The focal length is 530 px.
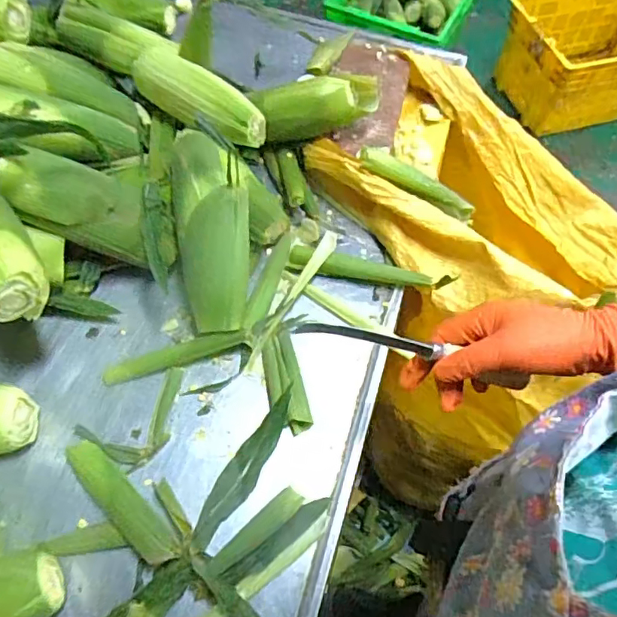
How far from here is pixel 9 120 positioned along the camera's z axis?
46.9 cm

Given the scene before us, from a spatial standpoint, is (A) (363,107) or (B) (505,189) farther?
(B) (505,189)

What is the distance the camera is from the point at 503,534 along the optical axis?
0.906 feet

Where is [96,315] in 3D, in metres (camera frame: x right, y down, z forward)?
(-0.246, 0.008, 0.613)

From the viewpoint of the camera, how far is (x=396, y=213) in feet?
2.122

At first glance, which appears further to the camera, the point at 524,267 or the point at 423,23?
the point at 423,23

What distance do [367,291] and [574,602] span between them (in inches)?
18.66

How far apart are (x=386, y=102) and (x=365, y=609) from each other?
1050 millimetres

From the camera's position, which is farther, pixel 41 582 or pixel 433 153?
pixel 433 153

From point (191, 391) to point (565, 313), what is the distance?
1.252 ft

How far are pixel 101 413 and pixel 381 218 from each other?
0.397 metres

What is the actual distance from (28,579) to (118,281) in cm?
32.6

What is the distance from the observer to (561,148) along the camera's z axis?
1812 mm

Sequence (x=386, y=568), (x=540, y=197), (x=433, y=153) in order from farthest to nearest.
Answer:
(x=386, y=568), (x=540, y=197), (x=433, y=153)

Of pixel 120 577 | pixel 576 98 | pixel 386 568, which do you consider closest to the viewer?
pixel 120 577

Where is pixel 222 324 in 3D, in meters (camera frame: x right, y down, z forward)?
(-0.094, 0.018, 0.579)

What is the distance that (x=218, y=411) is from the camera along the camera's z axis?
1.885ft

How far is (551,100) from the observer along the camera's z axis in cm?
168.1

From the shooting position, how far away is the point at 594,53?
200.4 cm

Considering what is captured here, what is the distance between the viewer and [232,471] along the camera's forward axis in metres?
0.546

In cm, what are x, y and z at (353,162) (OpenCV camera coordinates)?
(5.5, -18.1, 65.3)

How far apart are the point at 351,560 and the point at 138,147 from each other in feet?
3.329

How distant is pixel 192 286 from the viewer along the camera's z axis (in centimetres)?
57.6
